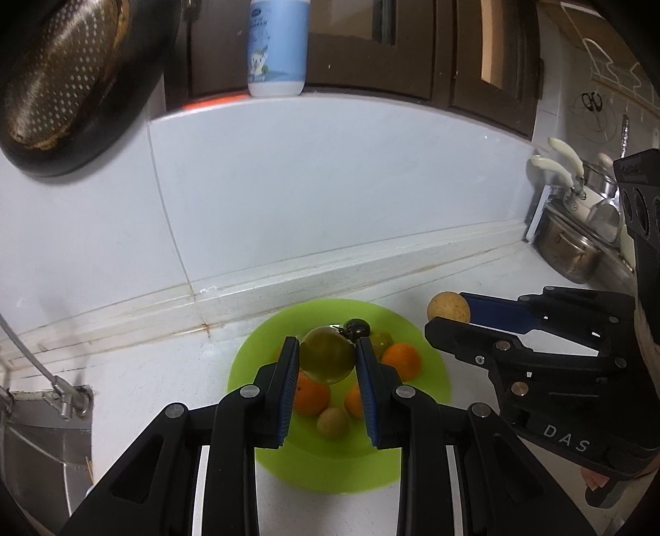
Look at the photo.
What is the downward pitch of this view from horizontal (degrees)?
38°
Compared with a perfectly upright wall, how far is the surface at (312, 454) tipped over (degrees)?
71°
